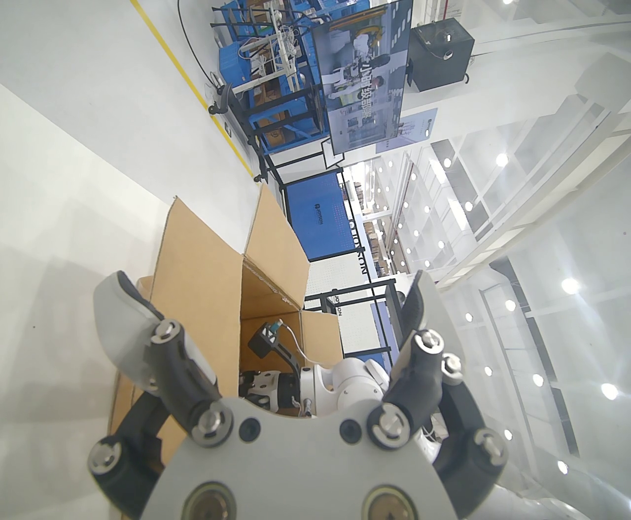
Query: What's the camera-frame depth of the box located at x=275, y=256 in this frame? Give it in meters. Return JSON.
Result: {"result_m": 0.38}
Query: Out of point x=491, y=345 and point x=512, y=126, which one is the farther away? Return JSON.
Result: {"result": "point x=491, y=345"}
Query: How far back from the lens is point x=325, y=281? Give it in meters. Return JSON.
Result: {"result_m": 3.32}
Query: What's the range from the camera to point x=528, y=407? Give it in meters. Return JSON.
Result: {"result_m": 4.18}
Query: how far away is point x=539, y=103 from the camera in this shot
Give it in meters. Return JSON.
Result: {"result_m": 3.03}
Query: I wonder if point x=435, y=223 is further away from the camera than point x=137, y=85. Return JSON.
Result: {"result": true}
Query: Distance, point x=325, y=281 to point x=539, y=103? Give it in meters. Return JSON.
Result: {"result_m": 4.01}
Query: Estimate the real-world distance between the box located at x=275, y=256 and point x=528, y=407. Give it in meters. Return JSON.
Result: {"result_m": 6.47}
